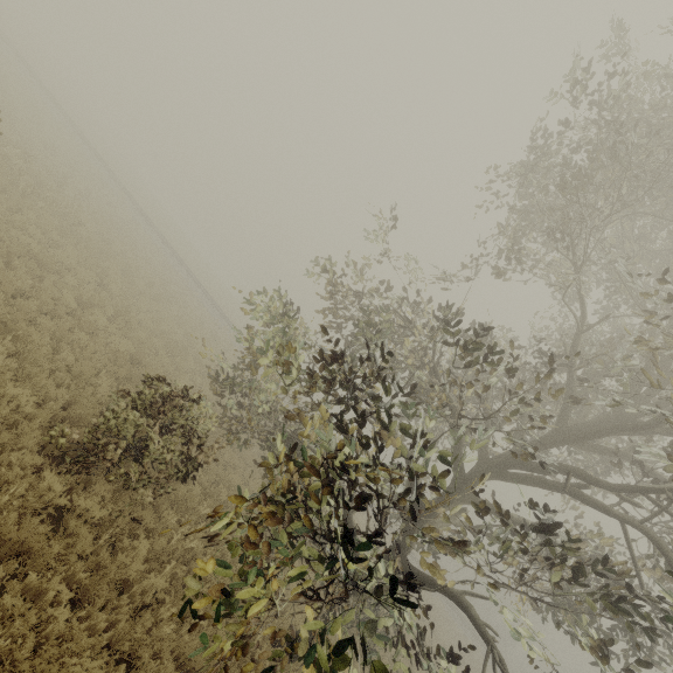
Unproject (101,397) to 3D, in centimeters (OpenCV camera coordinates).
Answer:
(-587, 153, 910)

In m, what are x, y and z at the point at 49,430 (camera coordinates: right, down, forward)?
(-5.34, 1.75, 6.75)

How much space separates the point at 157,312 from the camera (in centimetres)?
1832

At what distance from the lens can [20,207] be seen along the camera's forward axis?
480 inches

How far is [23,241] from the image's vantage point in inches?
423

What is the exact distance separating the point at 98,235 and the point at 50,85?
103 ft

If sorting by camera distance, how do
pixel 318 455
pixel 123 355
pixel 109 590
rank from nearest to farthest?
pixel 318 455 < pixel 109 590 < pixel 123 355

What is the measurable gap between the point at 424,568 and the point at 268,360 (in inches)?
124

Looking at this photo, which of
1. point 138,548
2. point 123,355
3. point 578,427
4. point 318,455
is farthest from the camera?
point 123,355

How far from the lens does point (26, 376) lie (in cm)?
771

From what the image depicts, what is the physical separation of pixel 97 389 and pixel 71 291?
4223 mm

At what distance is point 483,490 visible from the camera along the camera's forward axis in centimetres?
528

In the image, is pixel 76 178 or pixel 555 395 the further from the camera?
pixel 76 178

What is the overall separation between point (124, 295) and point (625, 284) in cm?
1716

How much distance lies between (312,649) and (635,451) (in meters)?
7.71

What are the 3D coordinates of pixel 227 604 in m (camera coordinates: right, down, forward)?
(-0.95, 2.33, 3.16)

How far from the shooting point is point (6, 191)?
12572mm

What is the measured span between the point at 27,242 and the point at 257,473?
35.9 feet

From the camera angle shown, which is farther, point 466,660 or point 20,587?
point 466,660

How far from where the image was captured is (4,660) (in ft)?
13.3

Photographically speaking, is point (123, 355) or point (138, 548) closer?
point (138, 548)

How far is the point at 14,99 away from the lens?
69.6ft
